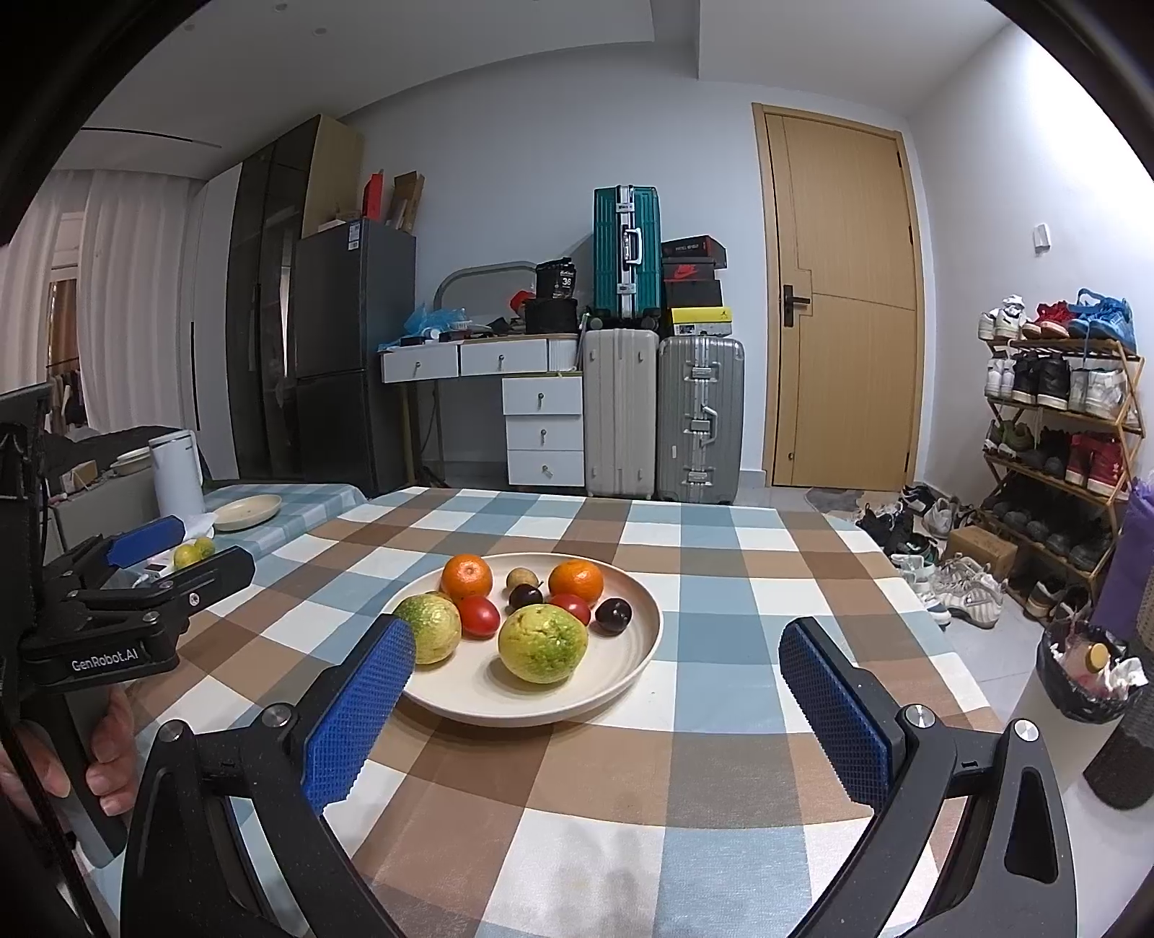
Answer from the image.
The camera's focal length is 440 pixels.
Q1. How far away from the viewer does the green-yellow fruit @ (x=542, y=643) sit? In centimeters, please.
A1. 24.3

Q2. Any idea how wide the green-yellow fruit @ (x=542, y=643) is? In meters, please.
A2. 0.051

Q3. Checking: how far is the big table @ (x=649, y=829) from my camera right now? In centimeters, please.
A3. 15.8

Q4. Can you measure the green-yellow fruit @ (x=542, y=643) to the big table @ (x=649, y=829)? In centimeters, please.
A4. 12.1

